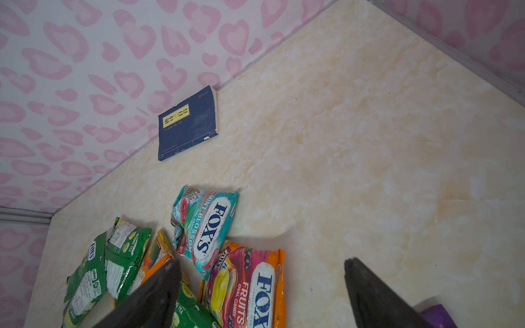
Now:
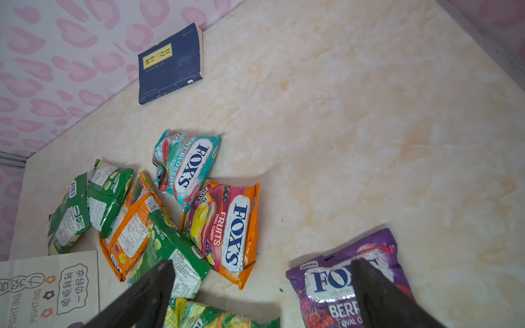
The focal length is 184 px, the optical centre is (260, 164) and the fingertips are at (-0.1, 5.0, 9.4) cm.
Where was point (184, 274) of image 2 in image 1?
out of view
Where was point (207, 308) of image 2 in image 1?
out of view
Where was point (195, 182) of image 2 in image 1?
[215, 246]
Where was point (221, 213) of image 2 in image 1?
[243, 283]
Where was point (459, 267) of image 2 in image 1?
out of view
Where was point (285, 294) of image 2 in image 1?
out of view
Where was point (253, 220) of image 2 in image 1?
[279, 294]
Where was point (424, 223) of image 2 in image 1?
[486, 299]
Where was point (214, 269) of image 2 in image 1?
out of view
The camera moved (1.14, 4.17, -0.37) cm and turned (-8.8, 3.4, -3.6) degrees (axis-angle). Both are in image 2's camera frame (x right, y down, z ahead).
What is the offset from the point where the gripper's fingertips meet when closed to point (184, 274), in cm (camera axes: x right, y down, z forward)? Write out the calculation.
Match in image 1: out of view, so can't triangulate
Estimated depth ≈ 26.9 cm
Right of the camera ≈ -11.1 cm
Down from the camera ≈ 15.1 cm
Offset = (right, down, depth) − fingertips = (-11.1, 15.1, 26.9) − (-0.1, 5.0, 9.4) = (-11.0, 10.1, 17.5) cm
Would the fingertips close on that exact spot? no
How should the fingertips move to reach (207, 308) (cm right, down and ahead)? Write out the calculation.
Match in image 1: out of view, so can't triangulate
Estimated depth ≈ 26.1 cm
Right of the camera ≈ -7.6 cm
Down from the camera ≈ 19.1 cm
Offset = (right, down, depth) − fingertips = (-7.6, 19.1, 26.1) − (-0.1, 5.0, 9.4) = (-7.5, 14.1, 16.7) cm
Would the fingertips close on that exact spot? no
